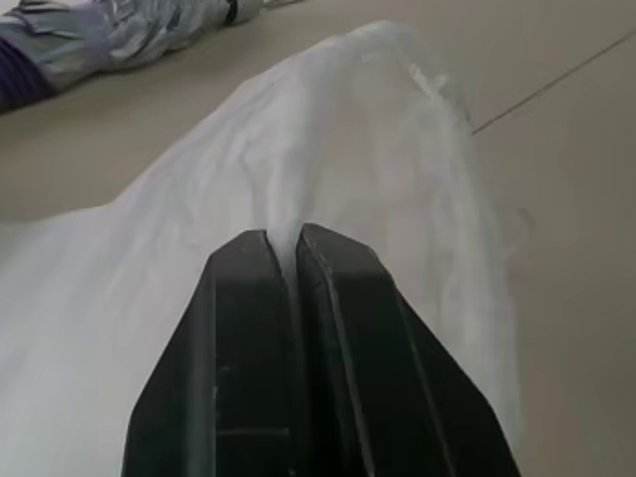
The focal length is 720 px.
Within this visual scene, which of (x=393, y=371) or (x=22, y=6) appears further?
(x=22, y=6)

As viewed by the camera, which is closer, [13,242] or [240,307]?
[240,307]

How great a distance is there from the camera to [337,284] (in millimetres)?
76

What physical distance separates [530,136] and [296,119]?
243 millimetres

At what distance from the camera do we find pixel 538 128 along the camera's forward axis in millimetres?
353

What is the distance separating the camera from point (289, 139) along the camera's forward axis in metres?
0.12

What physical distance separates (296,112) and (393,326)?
2.56 inches

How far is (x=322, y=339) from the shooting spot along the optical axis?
7.1 centimetres

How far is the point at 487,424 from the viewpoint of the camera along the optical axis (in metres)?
0.07

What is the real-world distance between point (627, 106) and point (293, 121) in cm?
28.9

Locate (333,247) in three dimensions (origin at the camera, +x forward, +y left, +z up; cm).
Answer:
(8.7, -0.2, -0.1)

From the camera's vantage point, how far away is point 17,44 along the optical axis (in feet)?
1.13

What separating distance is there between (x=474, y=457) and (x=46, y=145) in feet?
1.06

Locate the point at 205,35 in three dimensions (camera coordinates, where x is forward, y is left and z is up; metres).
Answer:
(0.439, 0.069, 0.125)

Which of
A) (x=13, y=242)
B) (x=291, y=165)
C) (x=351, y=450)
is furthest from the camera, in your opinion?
(x=13, y=242)

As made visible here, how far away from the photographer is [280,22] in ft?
1.50

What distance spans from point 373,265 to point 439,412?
2.0 cm

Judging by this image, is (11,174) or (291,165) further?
(11,174)

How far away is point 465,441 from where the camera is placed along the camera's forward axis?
6.4 centimetres

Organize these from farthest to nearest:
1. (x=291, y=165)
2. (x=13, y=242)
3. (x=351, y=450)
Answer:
(x=13, y=242) > (x=291, y=165) > (x=351, y=450)

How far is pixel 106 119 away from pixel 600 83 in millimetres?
252

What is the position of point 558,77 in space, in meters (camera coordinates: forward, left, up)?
(0.395, -0.123, 0.084)

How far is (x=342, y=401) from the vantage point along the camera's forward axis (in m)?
0.07
